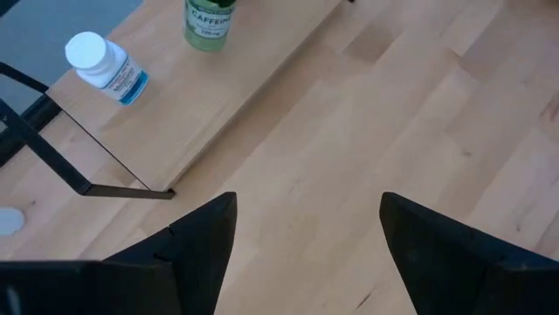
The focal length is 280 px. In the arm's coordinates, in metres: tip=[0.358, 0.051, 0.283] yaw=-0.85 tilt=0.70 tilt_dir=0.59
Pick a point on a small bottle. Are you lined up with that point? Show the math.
Small bottle: pixel (208, 13)
Spot straight below the gripper: (267, 246)
Gap right in the image ≈ -0.073 m
Gap up in the image ≈ 0.217 m
Image right, in the arm's axes = (cos(yaw), sin(yaw)) = (cos(-0.85), sin(-0.85)) = (0.660, -0.751)
Image up, in the arm's axes = (-sin(yaw), cos(yaw)) = (0.751, 0.660)
Move = gap right × image right + gap up × image up = -0.073 × (0.660, -0.751) + 0.217 × (0.751, 0.660) = (0.115, 0.198) m
Goal = tip + move = (0.358, 0.051) + (0.115, 0.198) = (0.473, 0.249) m
Distance to move = √(0.115² + 0.198²) = 0.229 m
Lined up (within 0.02 m)? 0.229 ≥ 0.02, so no
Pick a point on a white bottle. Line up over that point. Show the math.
White bottle: pixel (107, 69)
Spot straight below the gripper: (267, 246)
Gap right in the image ≈ -0.174 m
Gap up in the image ≈ 0.164 m
Image right, in the arm's axes = (cos(yaw), sin(yaw)) = (cos(-0.85), sin(-0.85)) = (0.660, -0.751)
Image up, in the arm's axes = (-sin(yaw), cos(yaw)) = (0.751, 0.660)
Move = gap right × image right + gap up × image up = -0.174 × (0.660, -0.751) + 0.164 × (0.751, 0.660) = (0.008, 0.239) m
Goal = tip + move = (0.358, 0.051) + (0.008, 0.239) = (0.366, 0.290) m
Distance to move = √(0.008² + 0.239²) = 0.239 m
Lined up already (within 0.02 m)? 0.239 ≥ 0.02, so no
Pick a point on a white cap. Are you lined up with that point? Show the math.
White cap: pixel (86, 49)
Spot straight below the gripper: (267, 246)
Gap right in the image ≈ -0.191 m
Gap up in the image ≈ 0.177 m
Image right, in the arm's axes = (cos(yaw), sin(yaw)) = (cos(-0.85), sin(-0.85)) = (0.660, -0.751)
Image up, in the arm's axes = (-sin(yaw), cos(yaw)) = (0.751, 0.660)
Move = gap right × image right + gap up × image up = -0.191 × (0.660, -0.751) + 0.177 × (0.751, 0.660) = (0.007, 0.260) m
Goal = tip + move = (0.358, 0.051) + (0.007, 0.260) = (0.365, 0.311) m
Distance to move = √(0.007² + 0.260²) = 0.260 m
Lined up (within 0.02 m)? 0.260 ≥ 0.02, so no
